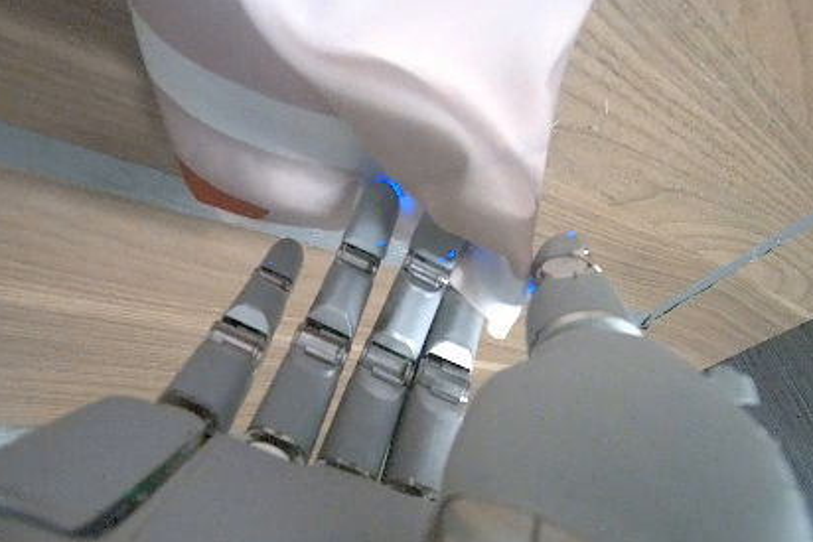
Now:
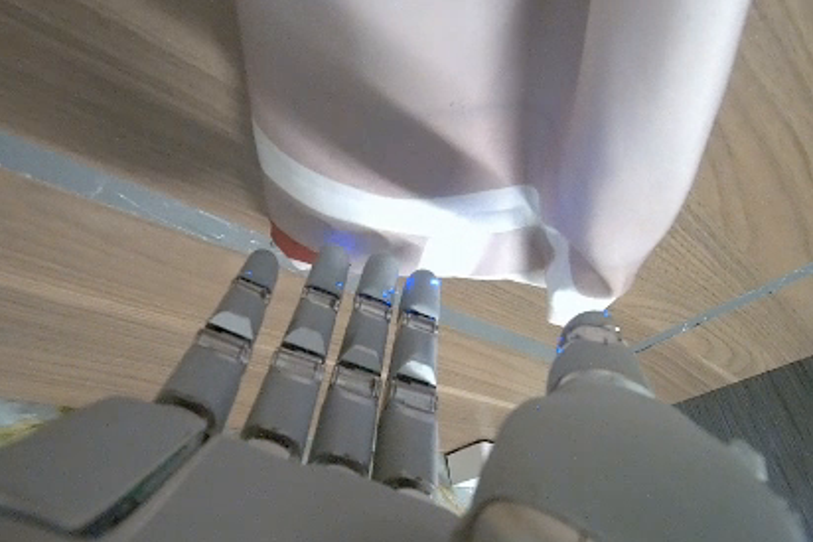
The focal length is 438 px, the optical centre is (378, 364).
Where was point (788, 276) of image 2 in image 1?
out of view
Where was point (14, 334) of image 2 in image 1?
[0, 352]
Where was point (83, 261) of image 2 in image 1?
[50, 255]
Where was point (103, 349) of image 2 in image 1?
[98, 359]
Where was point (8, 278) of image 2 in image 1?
out of view
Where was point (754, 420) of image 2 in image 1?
out of view
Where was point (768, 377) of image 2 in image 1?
out of view
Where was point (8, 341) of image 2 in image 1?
out of view
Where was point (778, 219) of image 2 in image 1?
out of view
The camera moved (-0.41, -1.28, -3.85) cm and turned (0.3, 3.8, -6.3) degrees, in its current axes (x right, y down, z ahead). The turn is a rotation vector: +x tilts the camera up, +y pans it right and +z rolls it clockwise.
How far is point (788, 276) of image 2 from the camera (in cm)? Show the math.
Match in image 1: out of view, so can't triangulate
Depth ≈ 33.0 cm
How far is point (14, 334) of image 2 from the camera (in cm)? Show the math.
Match in image 1: (0, 352)
Lens distortion: small
With the camera's turn undone = (0, 352) rotated by (-0.3, -3.8, 6.3) degrees = (-50, 308)
Parallax in x = -50 − 14 = -64 px
Pixels from centre = -50 − 378 = -428 px
Depth = (focal length × move right − pixels from centre × move ahead) / parallax = (438 × (-0.41) − (-428) × (-3.85)) / (-64) = (-179.58 − 1647.8) / (-64) = -1827.38 / (-64) = 28.6 cm
